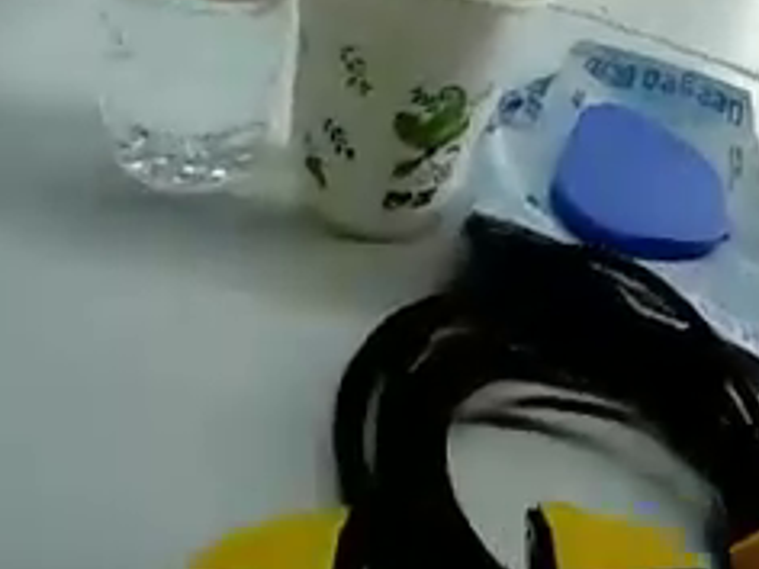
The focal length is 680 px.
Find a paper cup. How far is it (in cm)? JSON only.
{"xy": [410, 8], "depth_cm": 15.3}
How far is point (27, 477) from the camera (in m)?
0.110
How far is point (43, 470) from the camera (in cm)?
11.3
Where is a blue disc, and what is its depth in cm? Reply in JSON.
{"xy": [638, 194], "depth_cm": 25.0}
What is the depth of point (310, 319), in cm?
17.0
